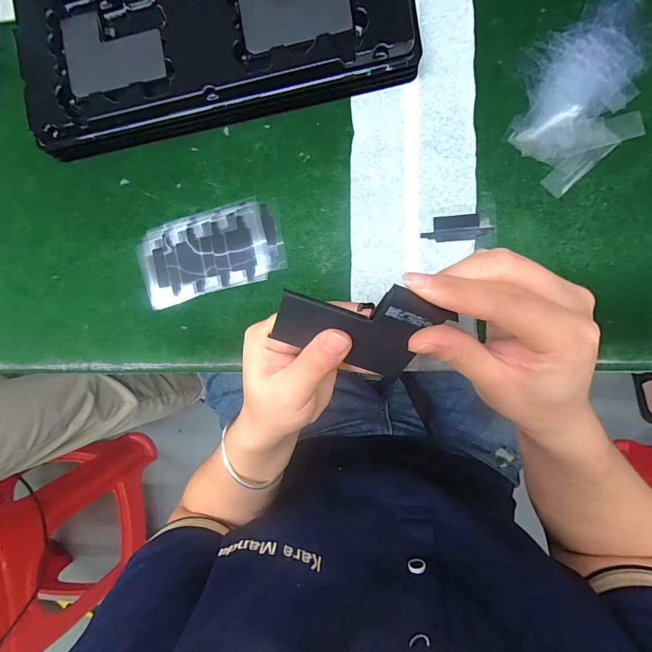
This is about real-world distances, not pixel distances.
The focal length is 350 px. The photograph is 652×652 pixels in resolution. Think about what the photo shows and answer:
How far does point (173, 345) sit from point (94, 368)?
7.4cm

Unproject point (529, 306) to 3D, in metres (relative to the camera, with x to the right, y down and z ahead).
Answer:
(0.084, -0.008, 0.149)

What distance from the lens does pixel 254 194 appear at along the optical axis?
27.6 cm

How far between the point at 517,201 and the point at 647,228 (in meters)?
0.088

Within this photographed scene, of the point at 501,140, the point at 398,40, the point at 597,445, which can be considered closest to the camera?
the point at 597,445

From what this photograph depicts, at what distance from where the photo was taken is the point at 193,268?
278 mm

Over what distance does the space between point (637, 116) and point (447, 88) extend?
0.129 metres

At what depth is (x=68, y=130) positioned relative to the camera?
0.863 feet

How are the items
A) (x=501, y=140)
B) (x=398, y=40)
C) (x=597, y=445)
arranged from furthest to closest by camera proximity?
1. (x=501, y=140)
2. (x=398, y=40)
3. (x=597, y=445)

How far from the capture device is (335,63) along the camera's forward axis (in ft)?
0.806

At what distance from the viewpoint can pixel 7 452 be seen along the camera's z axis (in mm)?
465

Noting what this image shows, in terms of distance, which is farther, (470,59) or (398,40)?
(470,59)

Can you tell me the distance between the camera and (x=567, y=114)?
10.12 inches

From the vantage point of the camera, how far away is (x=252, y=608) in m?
0.200

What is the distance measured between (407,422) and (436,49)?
15.55 inches

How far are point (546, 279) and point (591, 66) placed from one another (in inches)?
7.97

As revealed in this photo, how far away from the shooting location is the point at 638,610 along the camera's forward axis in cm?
21.7

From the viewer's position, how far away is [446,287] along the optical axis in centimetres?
15.7

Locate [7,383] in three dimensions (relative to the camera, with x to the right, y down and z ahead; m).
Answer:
(-0.471, 0.085, 0.495)

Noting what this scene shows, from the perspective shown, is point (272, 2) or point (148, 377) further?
point (148, 377)

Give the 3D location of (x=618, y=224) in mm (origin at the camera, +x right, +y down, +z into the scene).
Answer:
(204, -71, 257)

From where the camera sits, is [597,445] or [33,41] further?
[33,41]

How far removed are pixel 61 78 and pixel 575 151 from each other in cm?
38.0
